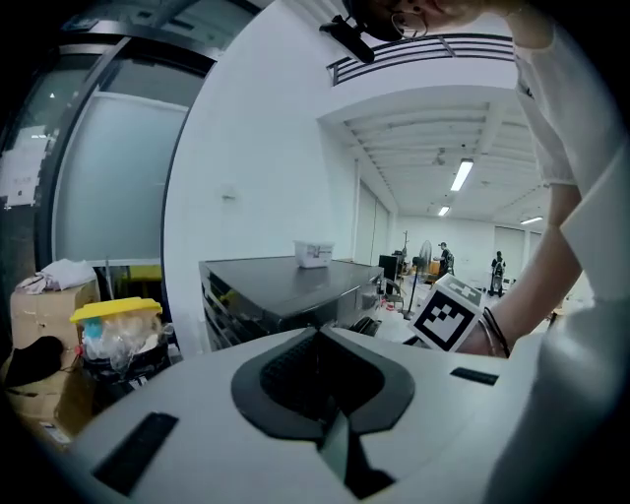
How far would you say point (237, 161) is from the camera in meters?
0.850

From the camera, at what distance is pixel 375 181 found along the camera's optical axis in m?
3.043

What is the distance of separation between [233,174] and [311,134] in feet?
3.395

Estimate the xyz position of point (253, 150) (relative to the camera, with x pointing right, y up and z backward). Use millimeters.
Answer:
(-432, 763, -914)

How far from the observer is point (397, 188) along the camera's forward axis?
3497mm

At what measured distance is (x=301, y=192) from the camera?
136.4 cm

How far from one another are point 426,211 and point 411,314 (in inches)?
157.14

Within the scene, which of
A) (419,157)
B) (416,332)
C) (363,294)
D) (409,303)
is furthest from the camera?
(409,303)

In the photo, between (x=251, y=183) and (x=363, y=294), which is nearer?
(x=363, y=294)

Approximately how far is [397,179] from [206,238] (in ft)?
12.636

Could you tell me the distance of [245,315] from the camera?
0.229 metres

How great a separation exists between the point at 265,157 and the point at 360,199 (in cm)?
235.4

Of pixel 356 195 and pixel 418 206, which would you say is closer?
pixel 356 195

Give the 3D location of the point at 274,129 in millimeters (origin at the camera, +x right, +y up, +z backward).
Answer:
(-319, 1040, -1000)

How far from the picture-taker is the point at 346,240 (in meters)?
2.237

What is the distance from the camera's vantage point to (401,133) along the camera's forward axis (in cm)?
157.7

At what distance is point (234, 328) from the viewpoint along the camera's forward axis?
0.268 metres

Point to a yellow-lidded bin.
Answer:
[116, 339]
